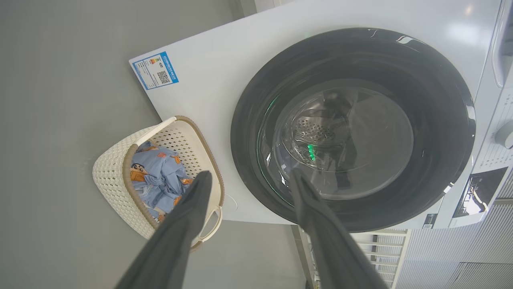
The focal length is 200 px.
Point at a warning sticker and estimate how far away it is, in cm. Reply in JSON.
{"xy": [154, 68], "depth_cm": 42.7}
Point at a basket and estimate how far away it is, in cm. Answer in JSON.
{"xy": [175, 135], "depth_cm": 48.4}
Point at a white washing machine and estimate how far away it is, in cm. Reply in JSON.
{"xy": [344, 89], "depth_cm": 38.5}
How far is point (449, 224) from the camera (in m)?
0.482
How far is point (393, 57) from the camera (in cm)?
29.8
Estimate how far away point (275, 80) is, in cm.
35.6
